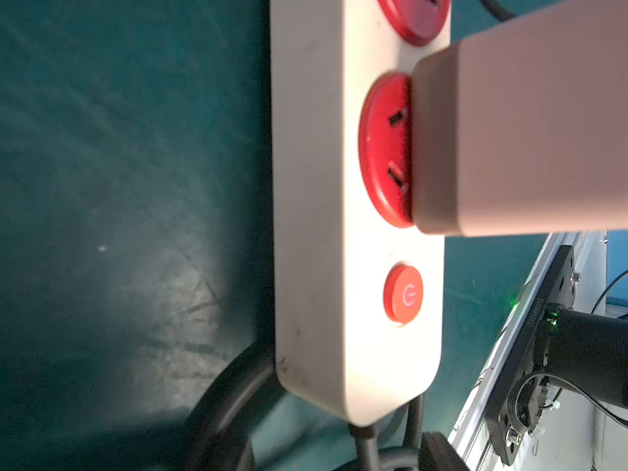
- State the lateral offset of the power strip with respect to the gripper tips. In inches, please. Number only. Positive means right.
= +0.2
- left shift needed to align gripper with the round button located at <404, 279>?
= no
- How much approach distance remains between the fingertips and the round button located at <404, 279>? In inches, please. Number only.
= 0.5
